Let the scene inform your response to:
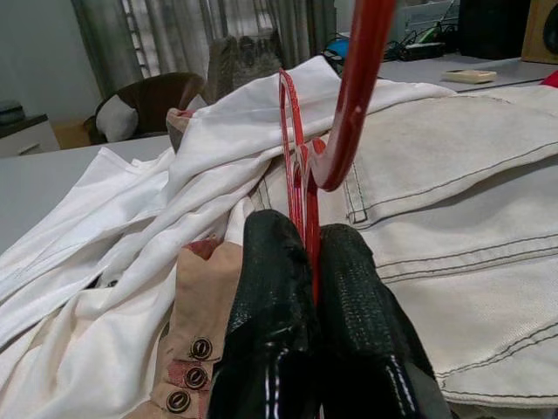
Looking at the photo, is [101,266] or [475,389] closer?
[475,389]

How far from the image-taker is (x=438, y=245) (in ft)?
0.577

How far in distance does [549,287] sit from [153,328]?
0.199 metres

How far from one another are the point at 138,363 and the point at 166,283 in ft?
0.156

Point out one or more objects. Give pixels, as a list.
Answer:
- red wire (358, 87)

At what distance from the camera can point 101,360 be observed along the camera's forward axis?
190mm

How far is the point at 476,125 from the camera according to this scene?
0.226 metres

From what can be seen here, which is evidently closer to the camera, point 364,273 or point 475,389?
point 364,273

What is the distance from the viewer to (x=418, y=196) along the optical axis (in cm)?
19.1

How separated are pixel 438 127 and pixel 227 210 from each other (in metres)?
0.152

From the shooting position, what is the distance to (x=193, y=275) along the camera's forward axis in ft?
0.643

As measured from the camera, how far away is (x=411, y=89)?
309 mm

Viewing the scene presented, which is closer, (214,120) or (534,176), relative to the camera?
(534,176)

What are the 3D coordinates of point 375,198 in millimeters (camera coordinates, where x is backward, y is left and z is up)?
(-198, -54, 4)

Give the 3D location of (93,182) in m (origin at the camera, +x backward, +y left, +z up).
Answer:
(-0.493, 0.263, 0.032)

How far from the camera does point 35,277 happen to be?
250 mm

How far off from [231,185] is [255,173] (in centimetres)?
2.1

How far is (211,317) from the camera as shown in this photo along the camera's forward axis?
0.188 meters
